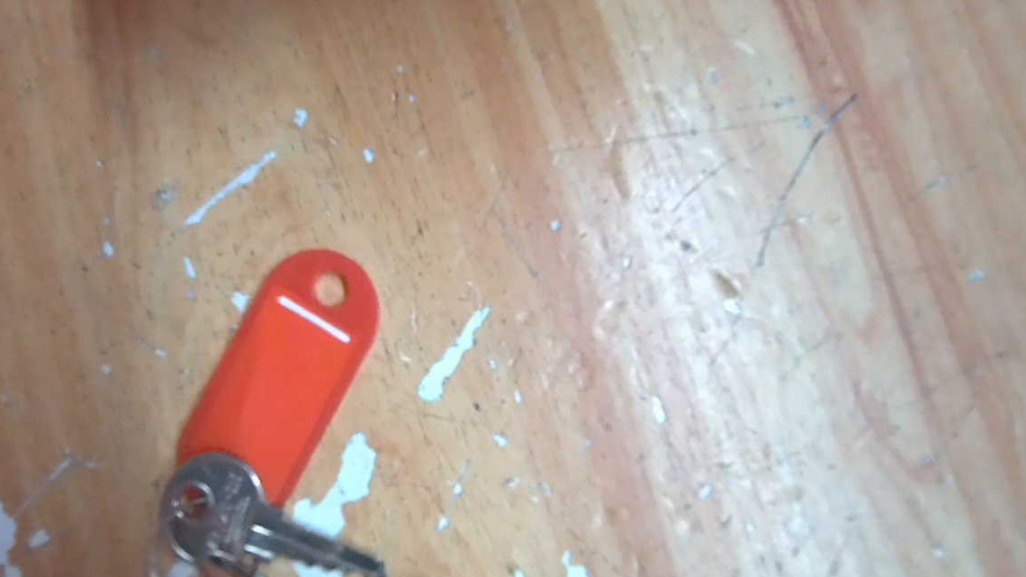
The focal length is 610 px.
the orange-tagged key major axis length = 0.039 meters
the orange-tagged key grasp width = 0.022 meters
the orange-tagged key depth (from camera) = 0.109 meters
